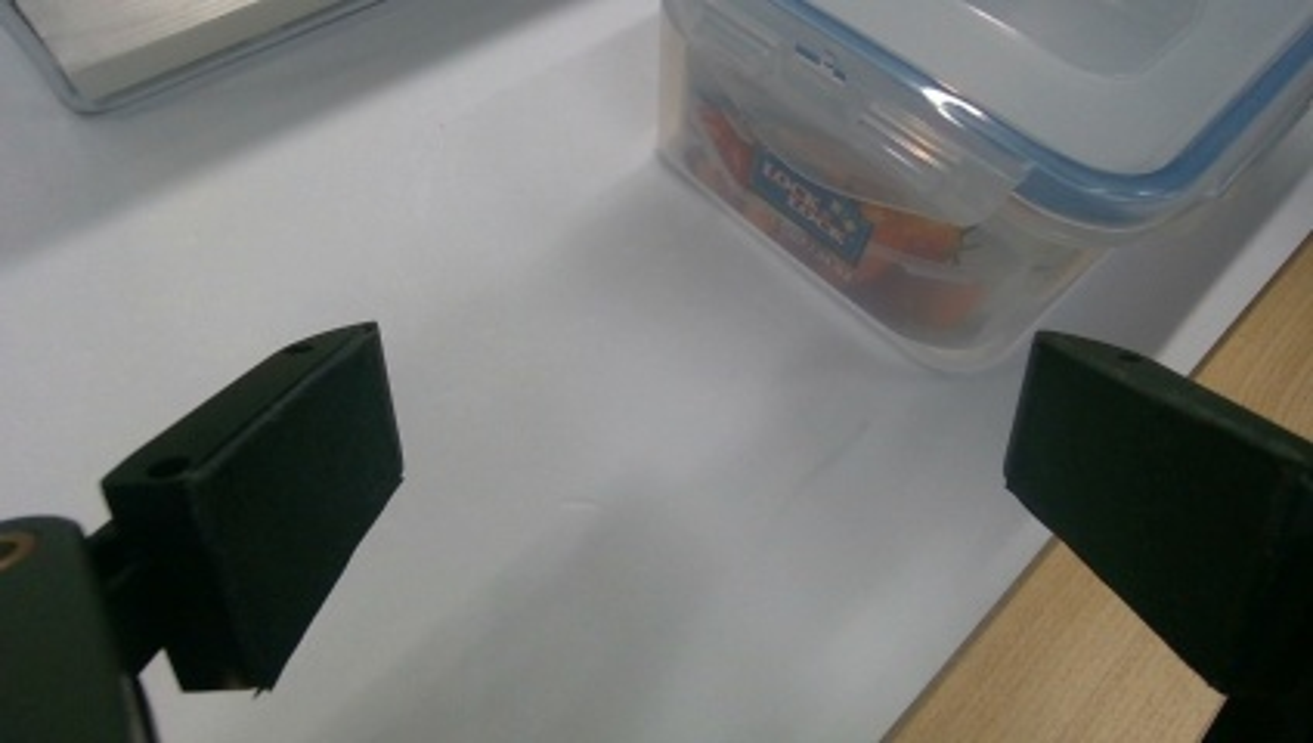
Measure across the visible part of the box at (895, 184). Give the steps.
Actual span ≈ 11.6 cm
Edge pixels: (704, 184), (1230, 184)
Apparent span = 1230 - 704 = 526 px
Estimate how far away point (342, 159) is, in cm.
19.6
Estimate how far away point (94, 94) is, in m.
0.19
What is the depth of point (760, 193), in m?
0.18
